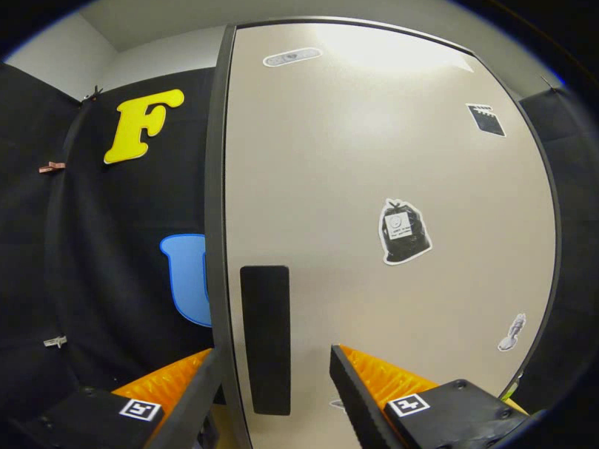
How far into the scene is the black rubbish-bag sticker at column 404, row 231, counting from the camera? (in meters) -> 0.156
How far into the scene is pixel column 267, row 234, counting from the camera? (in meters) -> 0.153
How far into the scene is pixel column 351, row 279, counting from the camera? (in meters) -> 0.152
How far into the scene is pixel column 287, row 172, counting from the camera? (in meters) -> 0.158
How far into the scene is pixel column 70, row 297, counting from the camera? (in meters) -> 0.457
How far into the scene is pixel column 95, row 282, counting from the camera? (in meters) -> 0.502
